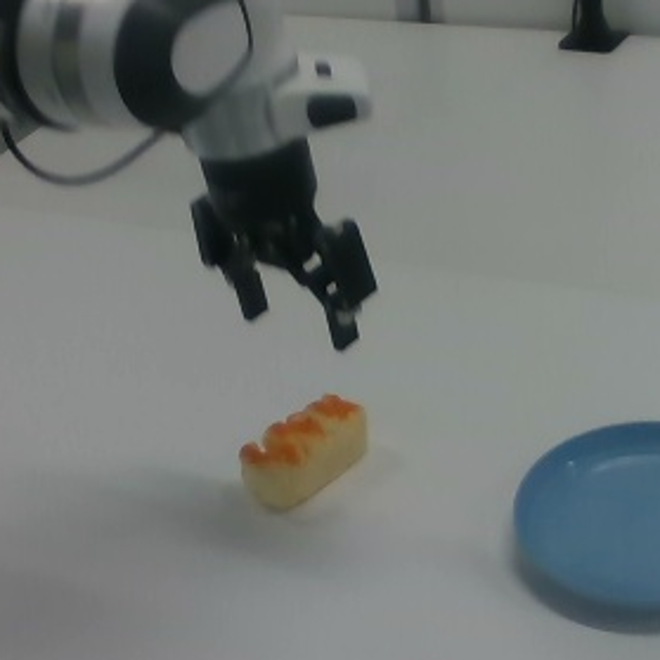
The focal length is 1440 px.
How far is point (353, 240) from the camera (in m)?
0.974
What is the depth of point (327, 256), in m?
0.968
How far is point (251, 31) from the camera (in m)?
0.892
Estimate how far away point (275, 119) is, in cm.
92.2
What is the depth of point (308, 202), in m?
0.977
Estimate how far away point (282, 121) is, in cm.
92.4
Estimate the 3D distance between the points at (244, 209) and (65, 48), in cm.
18.9
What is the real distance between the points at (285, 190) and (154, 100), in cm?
15.9
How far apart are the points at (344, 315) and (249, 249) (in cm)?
8.3
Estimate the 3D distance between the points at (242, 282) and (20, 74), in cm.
27.5
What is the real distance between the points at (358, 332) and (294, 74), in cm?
19.6
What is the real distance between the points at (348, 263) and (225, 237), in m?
0.138
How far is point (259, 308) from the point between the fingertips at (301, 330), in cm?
4.4
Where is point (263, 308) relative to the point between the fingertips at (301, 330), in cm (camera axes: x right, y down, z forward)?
-3.0, -1.6, 2.8
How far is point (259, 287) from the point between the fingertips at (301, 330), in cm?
4.9
